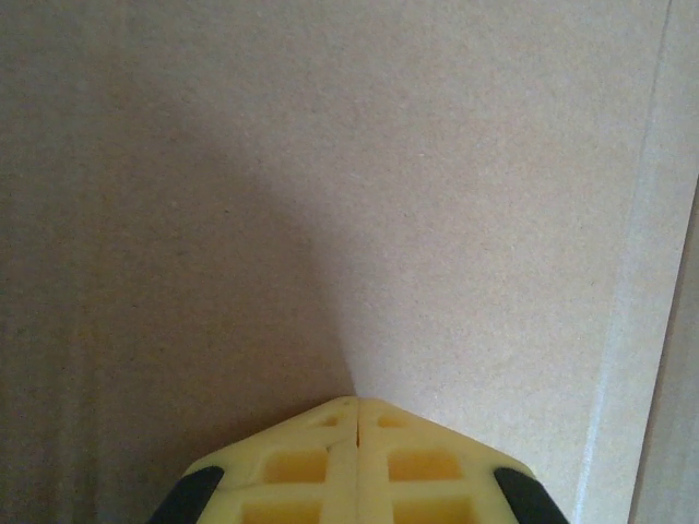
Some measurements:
Operator: does pixel (688, 135) sit closer to the lens than pixel (28, 16) does
Reply YES or NO.
Robot: NO.
Operator: From where this photo was taken, how far away is pixel (687, 211)?
Robot: Roughly 178 millimeters.
Operator: Tell me how far into the scene pixel (26, 377) sits, measured from the camera.
Robot: Roughly 64 millimeters.
Operator: Which one's nearer, pixel (285, 359) or pixel (546, 25)?
Robot: Pixel (285, 359).
Operator: Depth to pixel (50, 81), please.
Robot: Roughly 60 millimeters.
Operator: How far are pixel (50, 81) and pixel (28, 16) from each other?
Robot: Roughly 8 millimeters.
